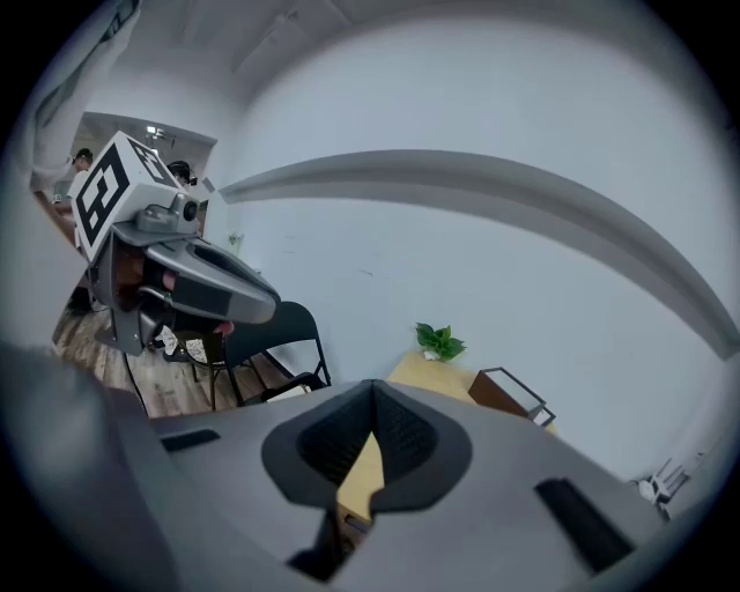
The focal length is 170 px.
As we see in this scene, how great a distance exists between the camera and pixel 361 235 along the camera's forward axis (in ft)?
2.732

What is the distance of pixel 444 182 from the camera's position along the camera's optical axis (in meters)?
0.618

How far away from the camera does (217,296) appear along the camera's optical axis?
0.095 metres

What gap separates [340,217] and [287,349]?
3.484 ft

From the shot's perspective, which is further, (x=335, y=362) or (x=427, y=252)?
(x=335, y=362)

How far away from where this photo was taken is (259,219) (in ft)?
4.229

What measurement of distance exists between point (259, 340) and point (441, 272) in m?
0.782

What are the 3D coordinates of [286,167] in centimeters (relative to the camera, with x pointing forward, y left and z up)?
(85.8, 53.0, 78.9)

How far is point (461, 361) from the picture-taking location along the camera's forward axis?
66.9 centimetres

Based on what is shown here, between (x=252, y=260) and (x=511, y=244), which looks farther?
(x=252, y=260)

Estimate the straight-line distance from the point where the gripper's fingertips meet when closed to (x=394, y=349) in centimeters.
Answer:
74.1

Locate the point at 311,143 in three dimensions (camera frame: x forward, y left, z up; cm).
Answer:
(73.1, 32.9, 81.6)

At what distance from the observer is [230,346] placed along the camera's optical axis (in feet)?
1.666

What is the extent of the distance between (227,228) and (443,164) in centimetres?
239.5

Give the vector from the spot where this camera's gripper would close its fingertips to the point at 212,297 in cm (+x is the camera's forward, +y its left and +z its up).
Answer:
(-1.4, 10.1, 5.2)

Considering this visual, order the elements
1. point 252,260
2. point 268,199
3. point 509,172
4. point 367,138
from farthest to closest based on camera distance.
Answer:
point 252,260, point 268,199, point 367,138, point 509,172

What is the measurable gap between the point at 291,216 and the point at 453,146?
103.4cm

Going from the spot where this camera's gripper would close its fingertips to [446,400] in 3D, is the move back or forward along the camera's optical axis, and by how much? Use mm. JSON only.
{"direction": "back", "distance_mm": 29}

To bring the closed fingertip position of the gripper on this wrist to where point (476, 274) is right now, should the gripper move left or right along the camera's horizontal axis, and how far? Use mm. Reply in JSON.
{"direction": "right", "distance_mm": 406}

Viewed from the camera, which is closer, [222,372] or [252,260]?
[222,372]

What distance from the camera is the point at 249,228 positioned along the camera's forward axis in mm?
1394

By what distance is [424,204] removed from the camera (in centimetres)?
67.1

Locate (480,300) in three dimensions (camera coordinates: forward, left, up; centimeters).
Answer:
(61.6, -41.5, -1.4)

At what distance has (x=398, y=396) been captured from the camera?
0.301 feet

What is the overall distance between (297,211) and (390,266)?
76.3 centimetres

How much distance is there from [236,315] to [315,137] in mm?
1081

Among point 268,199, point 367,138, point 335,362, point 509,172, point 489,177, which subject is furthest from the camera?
point 268,199
